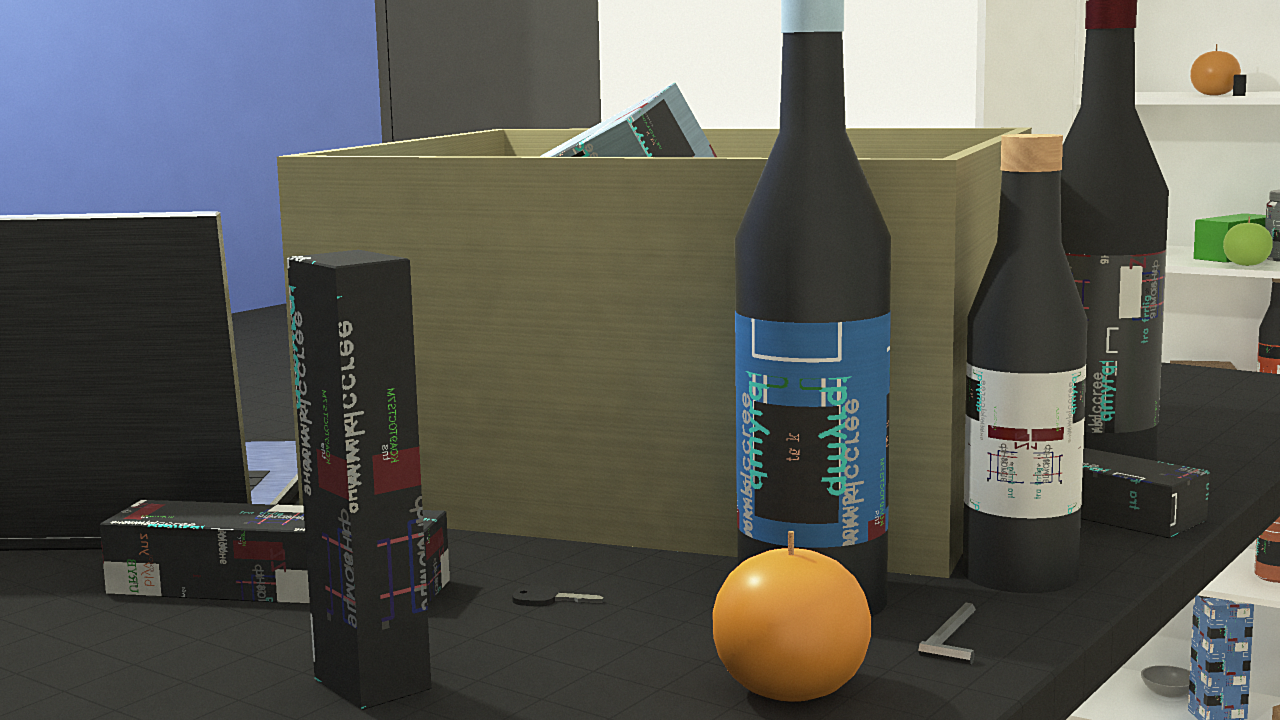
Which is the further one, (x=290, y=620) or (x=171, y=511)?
(x=171, y=511)

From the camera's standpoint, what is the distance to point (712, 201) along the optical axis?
0.83 m

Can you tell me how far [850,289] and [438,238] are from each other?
0.27m

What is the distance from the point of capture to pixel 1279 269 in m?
2.34

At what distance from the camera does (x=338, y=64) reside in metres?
1.82

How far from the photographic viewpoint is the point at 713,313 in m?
0.84

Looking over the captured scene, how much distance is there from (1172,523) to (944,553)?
0.498ft

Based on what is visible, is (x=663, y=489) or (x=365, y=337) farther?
(x=663, y=489)

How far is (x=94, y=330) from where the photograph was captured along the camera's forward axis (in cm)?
86.1

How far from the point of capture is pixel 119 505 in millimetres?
894

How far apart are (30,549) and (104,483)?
64mm

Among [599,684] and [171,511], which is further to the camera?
[171,511]

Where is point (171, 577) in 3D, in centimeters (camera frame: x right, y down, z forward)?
(-24.6, 11.4, 81.8)

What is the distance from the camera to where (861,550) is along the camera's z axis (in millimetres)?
760

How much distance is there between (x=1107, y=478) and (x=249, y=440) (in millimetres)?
613

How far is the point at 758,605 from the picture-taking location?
65.1 centimetres

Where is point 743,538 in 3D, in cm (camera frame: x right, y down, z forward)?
(5.2, 8.9, 77.9)
